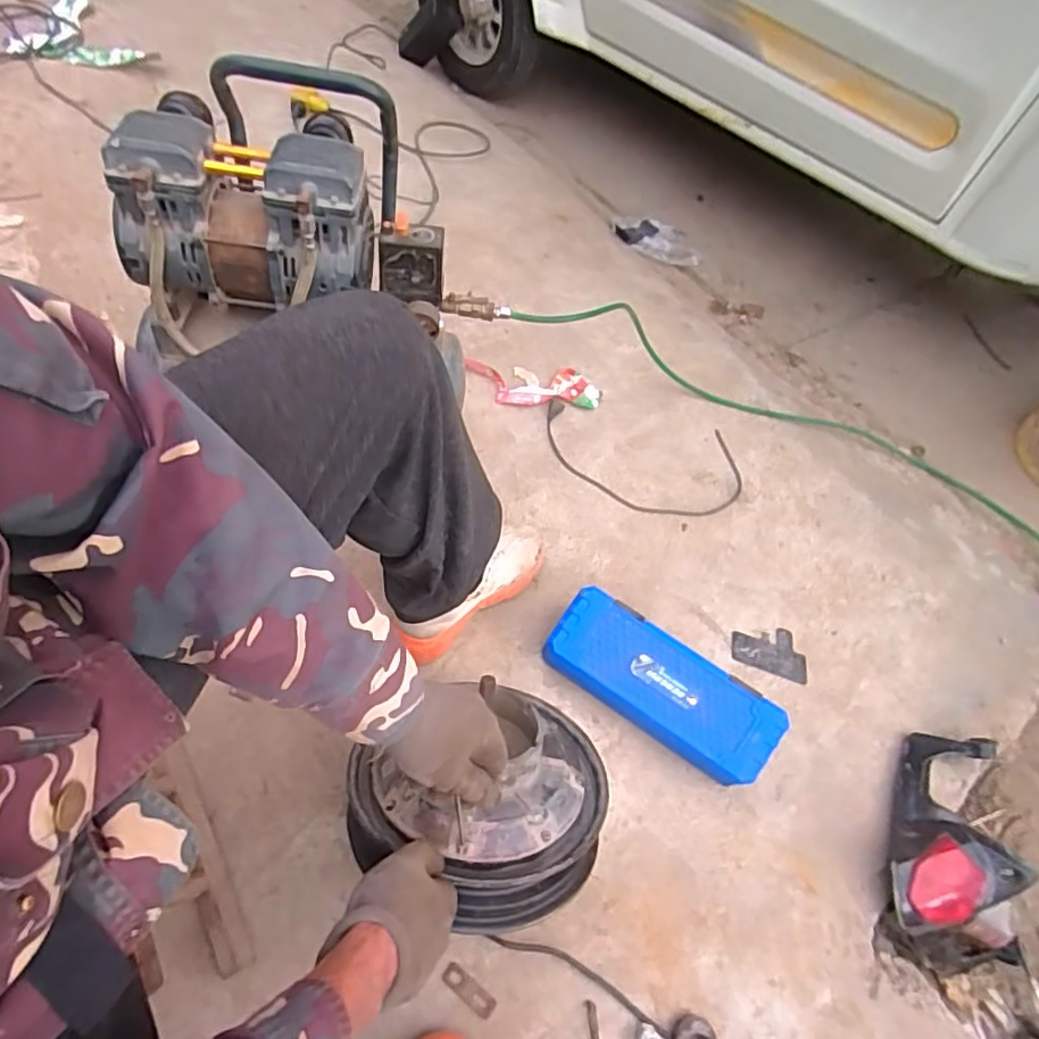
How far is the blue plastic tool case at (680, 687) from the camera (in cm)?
86.0
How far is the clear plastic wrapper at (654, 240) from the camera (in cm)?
162.5
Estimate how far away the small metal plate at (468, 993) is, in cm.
68.5
